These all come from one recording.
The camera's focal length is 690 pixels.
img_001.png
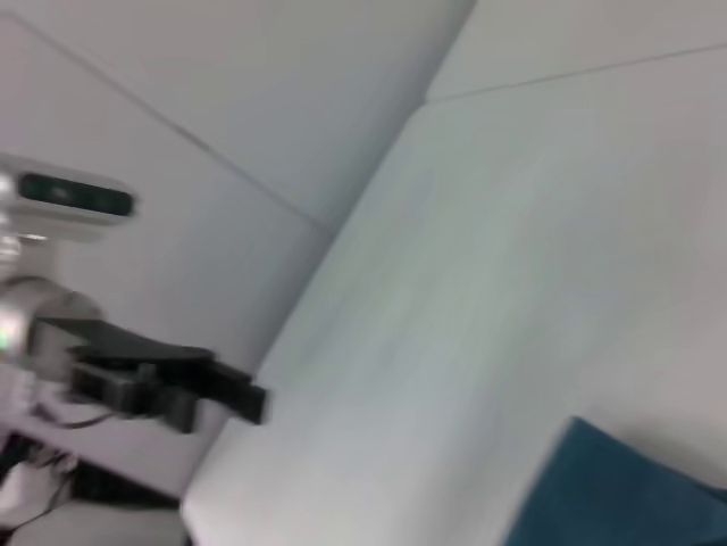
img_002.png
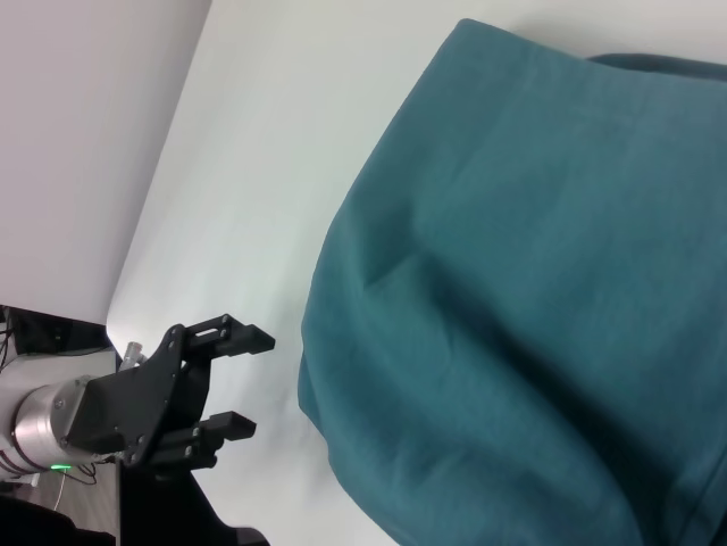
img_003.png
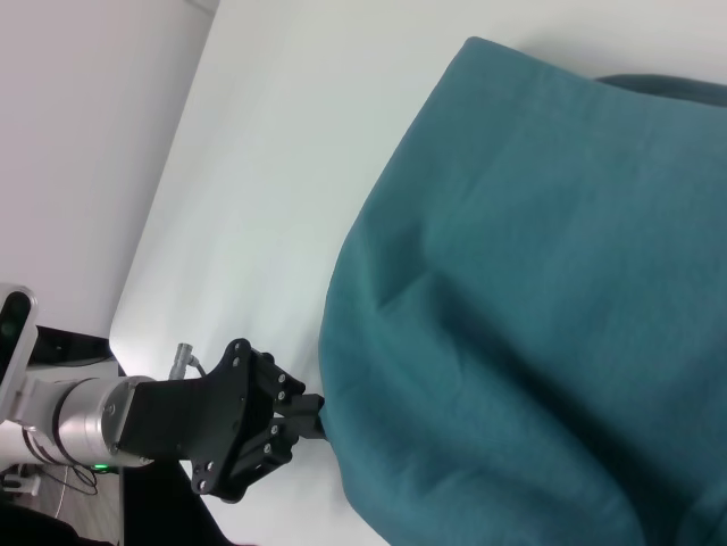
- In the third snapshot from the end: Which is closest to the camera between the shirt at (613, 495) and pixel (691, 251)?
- The shirt at (613, 495).
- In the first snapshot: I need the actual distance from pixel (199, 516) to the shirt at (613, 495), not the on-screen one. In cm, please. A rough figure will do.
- 56 centimeters.
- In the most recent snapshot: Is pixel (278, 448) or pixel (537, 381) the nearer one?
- Pixel (537, 381).
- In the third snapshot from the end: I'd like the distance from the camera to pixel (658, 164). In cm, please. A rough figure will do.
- 50 centimeters.
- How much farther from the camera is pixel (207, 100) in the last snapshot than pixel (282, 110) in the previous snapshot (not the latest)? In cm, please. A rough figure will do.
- 16 centimeters.
